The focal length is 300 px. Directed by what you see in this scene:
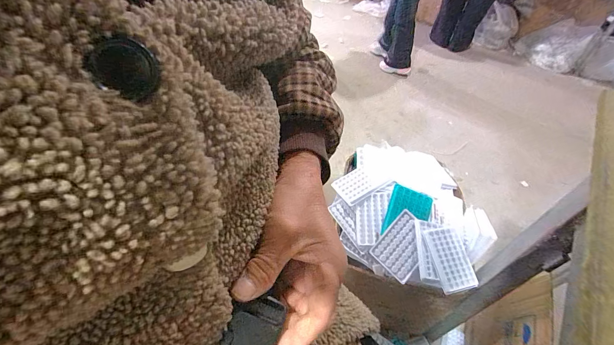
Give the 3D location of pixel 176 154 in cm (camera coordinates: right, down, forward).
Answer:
(-4.4, -0.6, 10.1)

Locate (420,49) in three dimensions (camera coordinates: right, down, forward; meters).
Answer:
(0.855, -0.927, 2.273)

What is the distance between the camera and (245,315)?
20.4cm

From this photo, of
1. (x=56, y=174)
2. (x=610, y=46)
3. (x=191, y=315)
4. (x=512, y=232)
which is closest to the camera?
(x=56, y=174)

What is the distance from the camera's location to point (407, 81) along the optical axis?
182.6cm

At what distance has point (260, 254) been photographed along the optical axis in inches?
8.48

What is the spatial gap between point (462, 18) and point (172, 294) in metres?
2.579

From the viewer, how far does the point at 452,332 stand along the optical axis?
2.747 ft

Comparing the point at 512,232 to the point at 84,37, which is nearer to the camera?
the point at 84,37

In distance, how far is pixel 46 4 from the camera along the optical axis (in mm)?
82

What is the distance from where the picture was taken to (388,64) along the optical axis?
6.175 ft

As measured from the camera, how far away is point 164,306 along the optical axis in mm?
152

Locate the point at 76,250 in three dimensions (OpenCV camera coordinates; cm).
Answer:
(-6.6, 2.2, 8.6)

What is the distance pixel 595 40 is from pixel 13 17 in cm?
292.6

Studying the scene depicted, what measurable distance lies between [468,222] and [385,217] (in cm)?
20.0

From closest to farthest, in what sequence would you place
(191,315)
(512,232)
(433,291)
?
(191,315) < (433,291) < (512,232)

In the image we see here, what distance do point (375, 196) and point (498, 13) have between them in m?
2.239

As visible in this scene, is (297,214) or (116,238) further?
(297,214)

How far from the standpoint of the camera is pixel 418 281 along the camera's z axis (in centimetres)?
61.3

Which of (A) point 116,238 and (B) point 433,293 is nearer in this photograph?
(A) point 116,238

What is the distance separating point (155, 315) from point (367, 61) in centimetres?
212.1

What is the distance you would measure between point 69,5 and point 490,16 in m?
2.691

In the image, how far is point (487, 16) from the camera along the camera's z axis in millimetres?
2122
